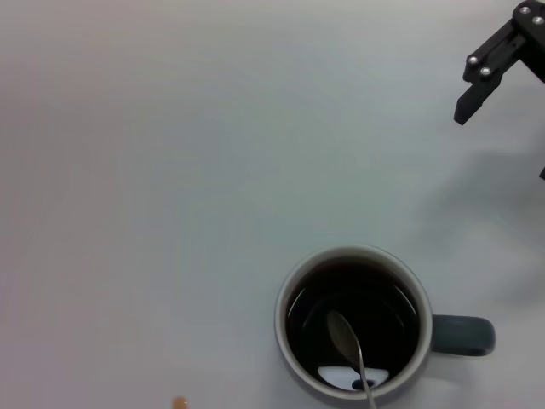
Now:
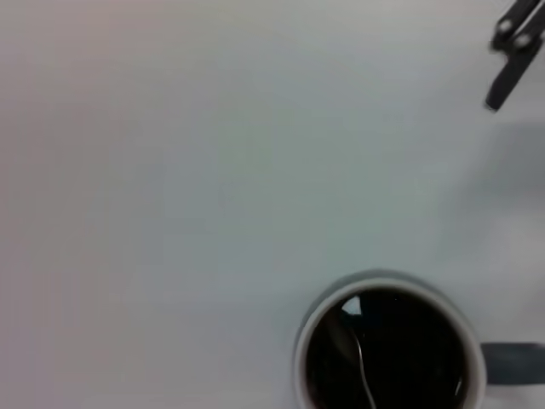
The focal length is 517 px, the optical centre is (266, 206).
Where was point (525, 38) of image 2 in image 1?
[486, 70]
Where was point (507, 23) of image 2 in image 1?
[474, 58]
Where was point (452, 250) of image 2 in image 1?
[423, 251]
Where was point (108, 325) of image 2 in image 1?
[119, 283]
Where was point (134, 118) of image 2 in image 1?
[169, 115]
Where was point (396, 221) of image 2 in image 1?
[379, 223]
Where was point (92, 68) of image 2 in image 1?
[140, 71]
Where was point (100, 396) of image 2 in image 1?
[101, 343]
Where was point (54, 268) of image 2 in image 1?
[79, 230]
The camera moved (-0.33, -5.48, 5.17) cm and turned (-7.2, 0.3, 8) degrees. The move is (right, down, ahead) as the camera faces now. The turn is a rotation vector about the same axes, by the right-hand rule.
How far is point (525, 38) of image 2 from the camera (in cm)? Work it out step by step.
Same point in image 1: (486, 70)
Lens distortion: small
With the camera's turn undone = (486, 70) rotated by (7.2, -0.3, -8) degrees = (466, -33)
Parallax in y = -33 - 38 = -71 px
Pixels from centre = -33 - 206 = -239 px
Depth = (focal length * move down - pixels from centre * move ahead) / parallax = (517 * (-5.48) - (-239) * 5.17) / (-71) = (-2833.16 - (-1235.63)) / (-71) = -1597.53 / (-71) = 22.5 cm
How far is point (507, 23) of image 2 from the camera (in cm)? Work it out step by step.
Same point in image 1: (474, 58)
Lens distortion: small
With the camera's turn undone = (474, 58) rotated by (7.2, -0.3, -8) degrees = (453, -44)
Parallax in y = -44 - 23 = -67 px
Pixels from centre = -44 - 206 = -250 px
Depth = (focal length * move down - pixels from centre * move ahead) / parallax = (517 * (-5.48) - (-250) * 5.17) / (-67) = (-2833.16 - (-1292.5)) / (-67) = -1540.66 / (-67) = 23.0 cm
